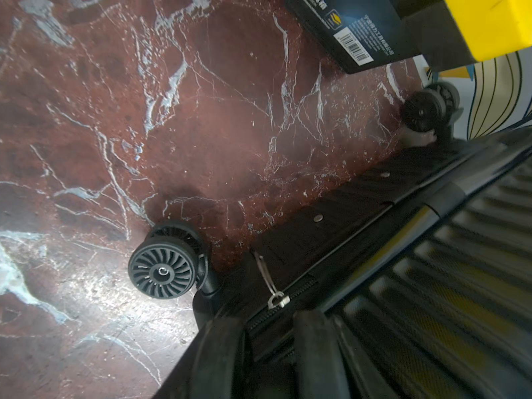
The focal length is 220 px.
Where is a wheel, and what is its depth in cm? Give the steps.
Pixel: (163, 262)
Opposite edges: (128, 262), (197, 271)
Size in the image = √((197 − 128)² + (271 − 262)²) = 70 px
Physical size ≈ 5.1 cm
Distance = focal length × physical size ÷ size in the image = 220 × 5.1 ÷ 70 = 16.0 cm
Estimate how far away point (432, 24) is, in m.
0.147
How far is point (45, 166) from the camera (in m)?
0.169
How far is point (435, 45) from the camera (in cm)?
15.8
